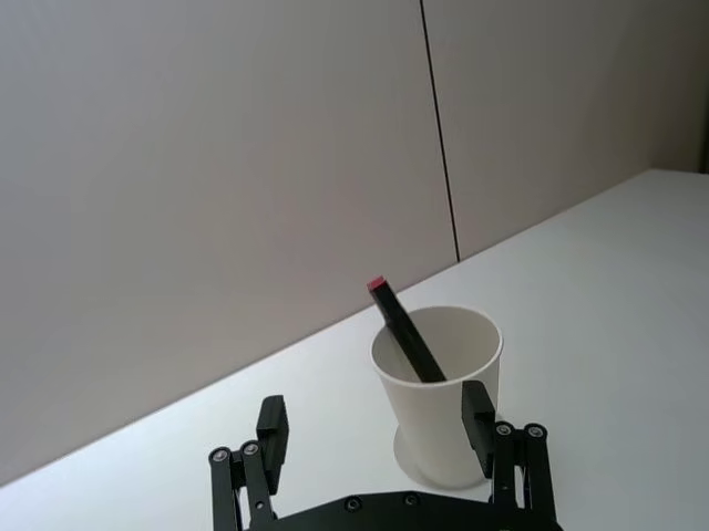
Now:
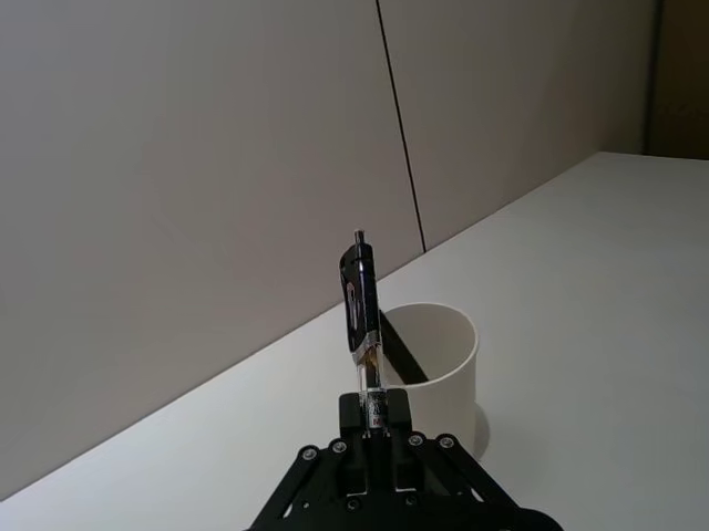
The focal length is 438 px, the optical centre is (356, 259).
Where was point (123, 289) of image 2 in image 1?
[162, 276]
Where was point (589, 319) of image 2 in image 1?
[628, 337]
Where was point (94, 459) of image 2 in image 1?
[124, 437]
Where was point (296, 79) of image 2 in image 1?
[338, 82]
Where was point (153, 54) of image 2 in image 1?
[203, 55]
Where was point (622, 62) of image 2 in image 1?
[680, 76]
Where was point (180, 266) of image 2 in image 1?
[216, 257]
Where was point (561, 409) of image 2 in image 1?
[589, 427]
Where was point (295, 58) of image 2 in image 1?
[338, 62]
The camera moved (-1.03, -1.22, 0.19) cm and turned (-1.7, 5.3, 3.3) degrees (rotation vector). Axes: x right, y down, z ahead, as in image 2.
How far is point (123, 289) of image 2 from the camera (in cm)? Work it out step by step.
In image 1: (162, 276)
Lens distortion: small
With the camera's turn undone = (162, 276) rotated by (1.7, -5.3, -3.3) degrees = (113, 276)
Parallax in y = 276 - 289 = -13 px
Pixels from centre = 276 - 259 = 17 px
Depth = (focal length * move down - pixels from centre * move ahead) / parallax = (438 * (-1.22) - 17 * 0.19) / (-13) = (-534.36 - 3.23) / (-13) = -537.59 / (-13) = 41.4 cm
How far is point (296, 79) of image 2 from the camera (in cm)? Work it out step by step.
In image 1: (338, 82)
Lens distortion: small
With the camera's turn undone = (338, 82) rotated by (1.7, -5.3, -3.3) degrees = (286, 68)
Parallax in y = 68 - 79 = -11 px
Pixels from centre = 68 - 259 = -191 px
Depth = (focal length * move down - pixels from centre * move ahead) / parallax = (438 * (-1.22) - (-191) * 0.19) / (-11) = (-534.36 - (-36.29)) / (-11) = -498.07 / (-11) = 45.3 cm
